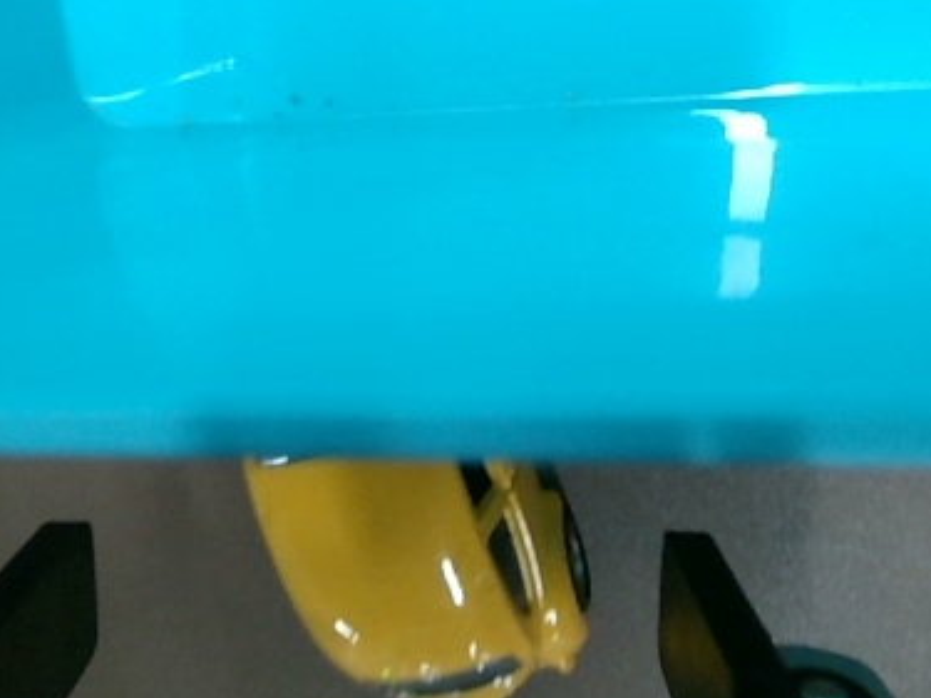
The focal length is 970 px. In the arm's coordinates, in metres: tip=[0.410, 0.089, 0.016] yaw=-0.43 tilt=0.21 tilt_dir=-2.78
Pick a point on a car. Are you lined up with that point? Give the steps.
Car: at (425, 580)
Going straight down, the gripper lands at: (379, 585)
Error right in the picture ≈ 0.010 m
Error up in the picture ≈ 0.005 m
Picture right, in the arm's axes = (cos(yaw), sin(yaw)) = (cos(-0.43), sin(-0.43)) = (0.909, -0.417)
Picture up, in the arm's axes = (-sin(yaw), cos(yaw)) = (0.417, 0.909)
Move = error right × picture right + error up × picture up = 0.010 × (0.909, -0.417) + 0.005 × (0.417, 0.909) = (0.011, 0.000) m
Goal = tip + move = (0.410, 0.089) + (0.011, 0.000) = (0.421, 0.089) m
Length of the move = √(0.011² + 0.000²) = 0.011 m
Lined up (within 0.02 m)? 0.011 < 0.02, so yes
